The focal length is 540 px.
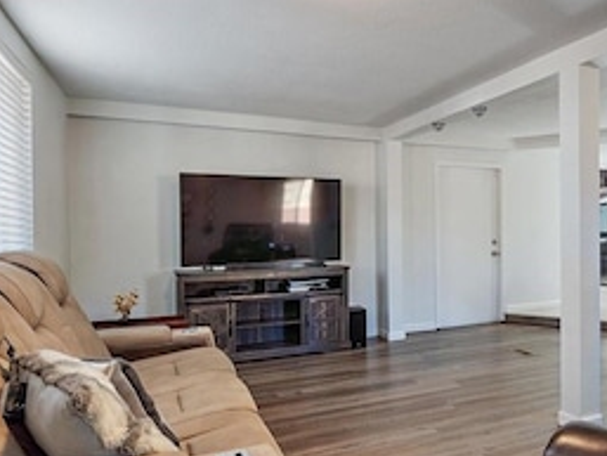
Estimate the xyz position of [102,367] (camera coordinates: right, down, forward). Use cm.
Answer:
(-56, 43, 189)

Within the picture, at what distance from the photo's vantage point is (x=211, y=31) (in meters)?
3.33

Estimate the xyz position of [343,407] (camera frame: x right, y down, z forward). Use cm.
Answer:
(32, 118, 362)

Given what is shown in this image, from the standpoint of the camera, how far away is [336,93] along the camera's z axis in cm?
454

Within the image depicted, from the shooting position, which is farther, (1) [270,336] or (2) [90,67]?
(1) [270,336]

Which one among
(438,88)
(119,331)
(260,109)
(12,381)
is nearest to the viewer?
(12,381)

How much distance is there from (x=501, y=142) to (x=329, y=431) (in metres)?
4.43

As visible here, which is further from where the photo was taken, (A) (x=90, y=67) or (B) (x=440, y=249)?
(B) (x=440, y=249)

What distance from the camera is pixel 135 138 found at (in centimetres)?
551

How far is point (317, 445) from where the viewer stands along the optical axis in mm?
3016

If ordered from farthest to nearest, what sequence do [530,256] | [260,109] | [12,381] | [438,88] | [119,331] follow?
[530,256] > [260,109] > [438,88] > [119,331] > [12,381]

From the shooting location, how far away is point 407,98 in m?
4.55

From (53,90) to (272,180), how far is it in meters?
1.78

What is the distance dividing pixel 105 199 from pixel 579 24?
4262 mm

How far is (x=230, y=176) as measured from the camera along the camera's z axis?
5.46 metres

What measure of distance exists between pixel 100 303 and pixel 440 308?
3411 millimetres

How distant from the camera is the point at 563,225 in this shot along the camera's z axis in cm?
297

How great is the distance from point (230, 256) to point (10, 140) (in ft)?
7.00

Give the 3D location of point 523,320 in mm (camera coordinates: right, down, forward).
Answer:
(2695, 1121, 6073)

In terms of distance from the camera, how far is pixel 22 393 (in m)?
1.66

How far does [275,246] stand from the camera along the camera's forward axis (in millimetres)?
5458

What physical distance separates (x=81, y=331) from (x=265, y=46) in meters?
1.87

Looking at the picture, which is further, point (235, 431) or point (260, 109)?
point (260, 109)
